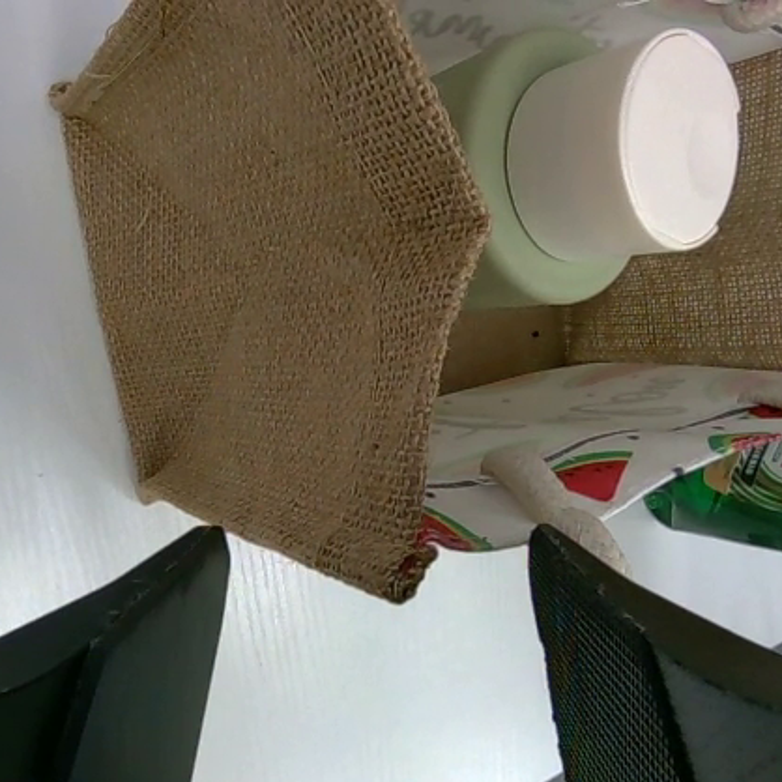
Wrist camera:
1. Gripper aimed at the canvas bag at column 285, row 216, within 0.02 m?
No.
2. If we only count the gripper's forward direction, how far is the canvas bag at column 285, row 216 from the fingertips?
It's 2.5 in.
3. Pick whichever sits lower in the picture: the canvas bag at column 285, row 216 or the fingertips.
The fingertips are lower in the picture.
